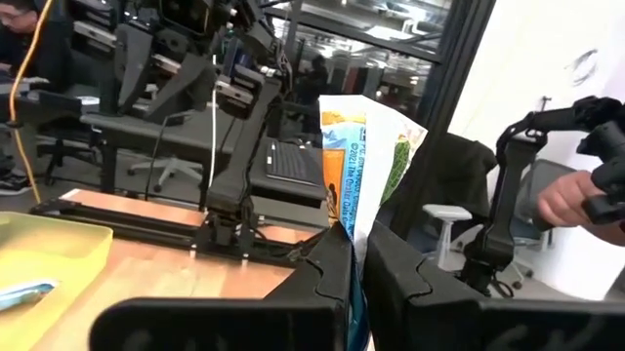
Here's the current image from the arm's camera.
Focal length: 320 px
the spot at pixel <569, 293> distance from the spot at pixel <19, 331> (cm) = 326.9
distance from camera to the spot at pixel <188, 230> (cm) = 72.3
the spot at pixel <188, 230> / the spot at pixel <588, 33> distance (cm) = 328.2
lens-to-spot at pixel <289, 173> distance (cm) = 106.1
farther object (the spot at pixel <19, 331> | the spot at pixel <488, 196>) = spot at pixel <488, 196>
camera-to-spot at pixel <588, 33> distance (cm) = 248.6
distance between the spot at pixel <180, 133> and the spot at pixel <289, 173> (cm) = 36.6
